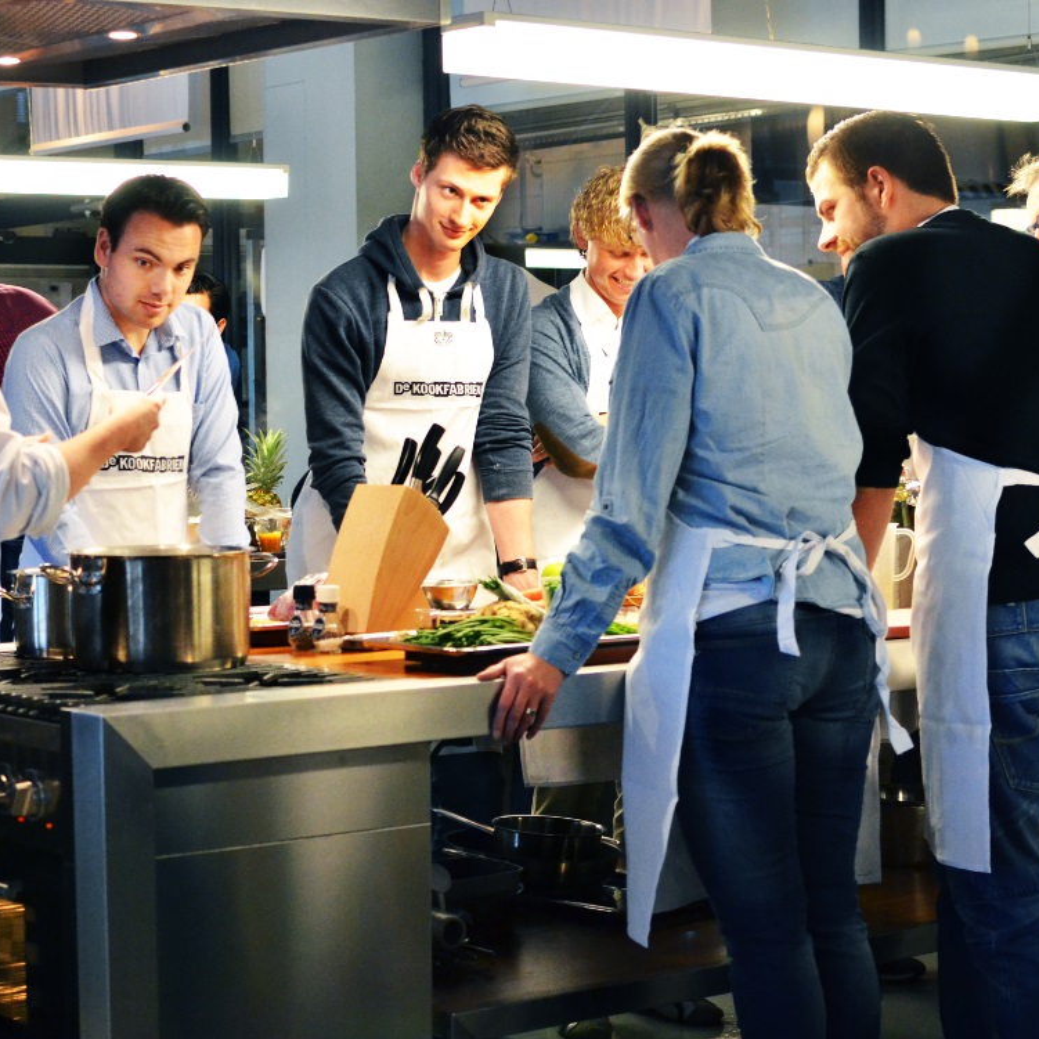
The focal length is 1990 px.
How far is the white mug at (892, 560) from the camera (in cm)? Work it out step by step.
Edges: (894, 524), (890, 609)
Physical size ≈ 16.1 cm
Size in pixels = sqrt((894 - 890)^2 + (609 - 524)^2) = 85 px
Depth = focal length * physical size / size in pixels = 1990 * 16.1 / 85 = 376.9 cm
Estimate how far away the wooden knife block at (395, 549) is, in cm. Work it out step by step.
Edges: (381, 484), (381, 632)
Physical size ≈ 23.7 cm
Size in pixels = 632 - 484 = 148 px
Depth = focal length * physical size / size in pixels = 1990 * 23.7 / 148 = 318.7 cm
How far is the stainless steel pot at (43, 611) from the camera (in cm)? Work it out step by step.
Edges: (41, 565), (41, 658)
Physical size ≈ 13.5 cm
Size in pixels = 658 - 565 = 93 px
Depth = focal length * physical size / size in pixels = 1990 * 13.5 / 93 = 288.9 cm
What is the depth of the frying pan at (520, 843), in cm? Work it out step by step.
Edges: (434, 817), (605, 829)
Physical size ≈ 29.7 cm
Size in pixels = sqrt((605 - 434)^2 + (829 - 817)^2) = 171 px
Depth = focal length * physical size / size in pixels = 1990 * 29.7 / 171 = 345.6 cm
